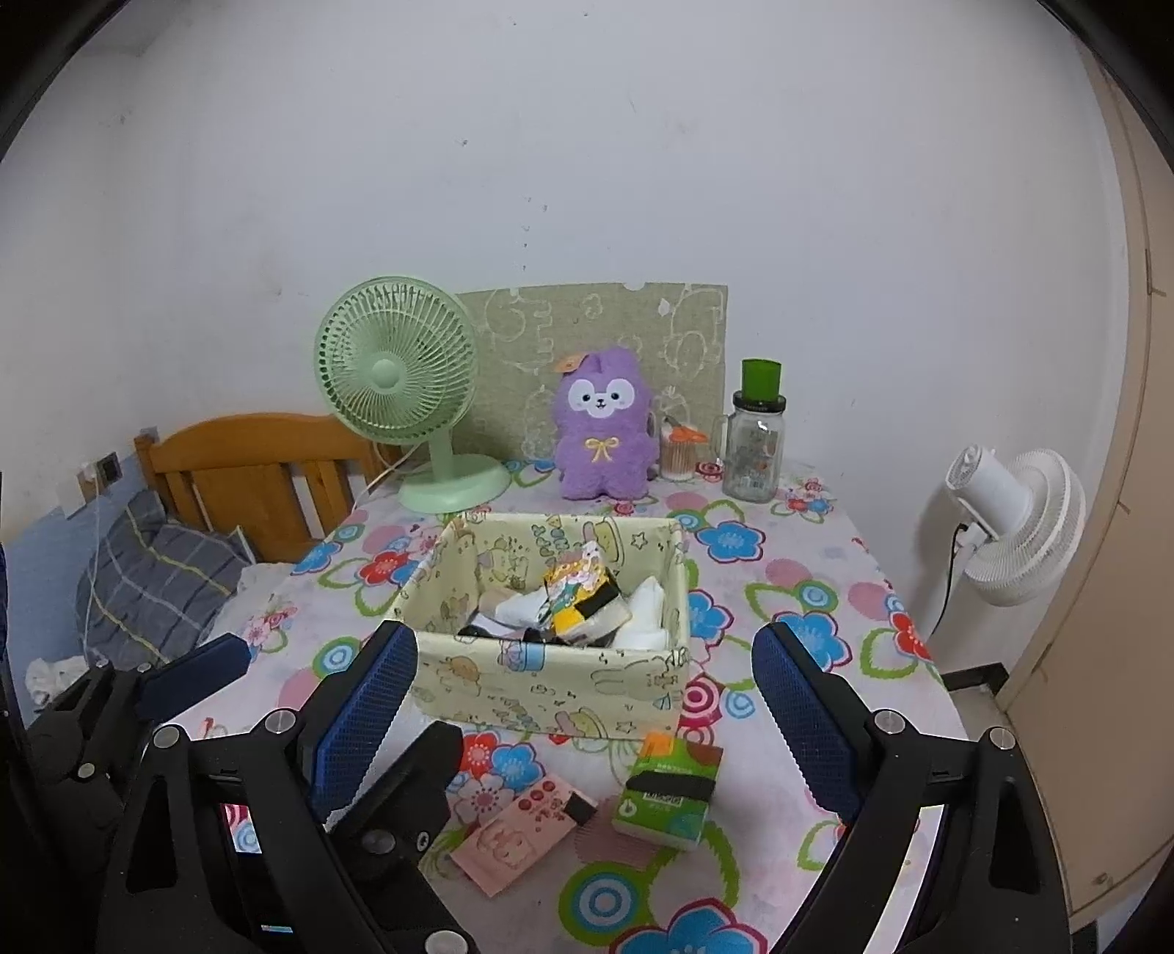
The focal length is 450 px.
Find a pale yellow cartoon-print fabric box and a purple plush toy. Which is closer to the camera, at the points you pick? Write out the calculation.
Pale yellow cartoon-print fabric box: pixel (527, 687), depth ≈ 26.4 cm
Purple plush toy: pixel (605, 452), depth ≈ 59.1 cm
Compare the depths: 26.4 < 59.1
Closer: pale yellow cartoon-print fabric box
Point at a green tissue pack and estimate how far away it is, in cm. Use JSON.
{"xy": [666, 796], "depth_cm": 22.5}
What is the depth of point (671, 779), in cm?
23.6
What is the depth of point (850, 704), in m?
0.07
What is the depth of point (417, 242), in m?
0.60
